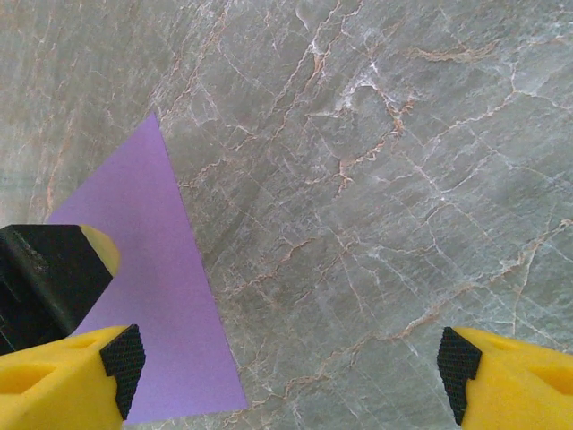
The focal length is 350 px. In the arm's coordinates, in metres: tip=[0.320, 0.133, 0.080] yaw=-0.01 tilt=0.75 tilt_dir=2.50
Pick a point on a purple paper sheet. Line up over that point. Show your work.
Purple paper sheet: at (159, 291)
Where the gripper would land: (384, 291)
Error right in the image ≈ -0.154 m
Error up in the image ≈ -0.025 m
Image right, in the arm's axes = (cos(yaw), sin(yaw)) = (cos(-0.01), sin(-0.01)) = (1.000, -0.010)
Image up, in the arm's axes = (-sin(yaw), cos(yaw)) = (0.010, 1.000)
Move = error right × image right + error up × image up = -0.154 × (1.000, -0.010) + (-0.025) × (0.010, 1.000) = (-0.154, -0.023) m
Goal = tip + move = (0.320, 0.133) + (-0.154, -0.023) = (0.166, 0.110) m
Length of the move = √((-0.154)² + (-0.023)²) = 0.156 m
Lined up to begin with (within 0.02 m)? 0.156 ≥ 0.02, so no
